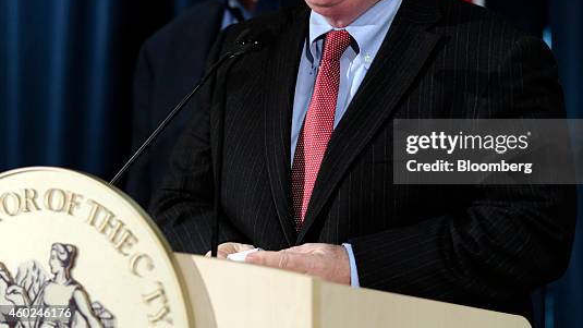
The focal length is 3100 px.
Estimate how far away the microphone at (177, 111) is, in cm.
334.4
